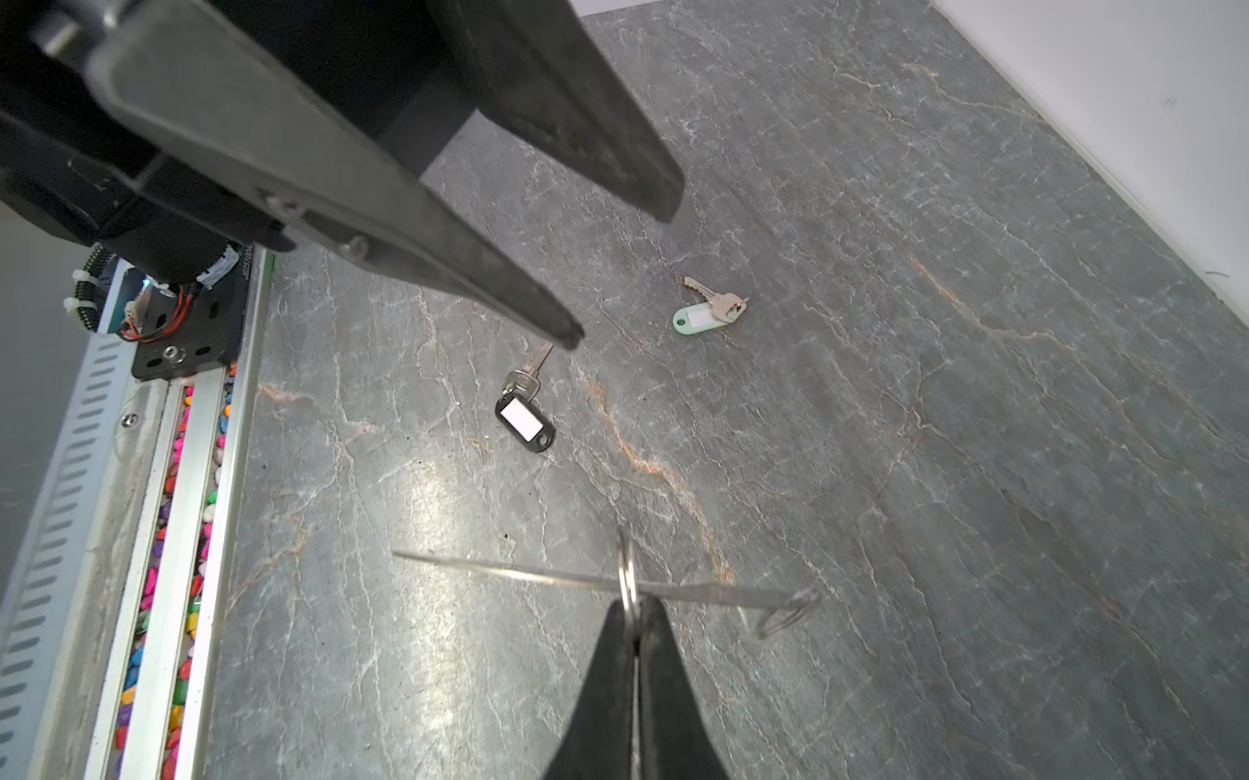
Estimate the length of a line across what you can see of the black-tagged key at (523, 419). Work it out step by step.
Actual span ~ 4.8 cm
Endpoints: (502, 397), (549, 446)
Span in the image = sqrt((549 - 502)**2 + (446 - 397)**2) = 68 px
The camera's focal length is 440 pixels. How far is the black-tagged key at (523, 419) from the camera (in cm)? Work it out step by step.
Distance from the camera = focal length * actual span / span in the image = 440 * 4.8 / 68 = 31.1 cm
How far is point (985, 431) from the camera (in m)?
0.286
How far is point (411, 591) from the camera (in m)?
0.262
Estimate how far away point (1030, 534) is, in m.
0.260
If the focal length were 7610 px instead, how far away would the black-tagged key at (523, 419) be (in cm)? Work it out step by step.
Distance from the camera = focal length * actual span / span in the image = 7610 * 4.8 / 68 = 537.2 cm
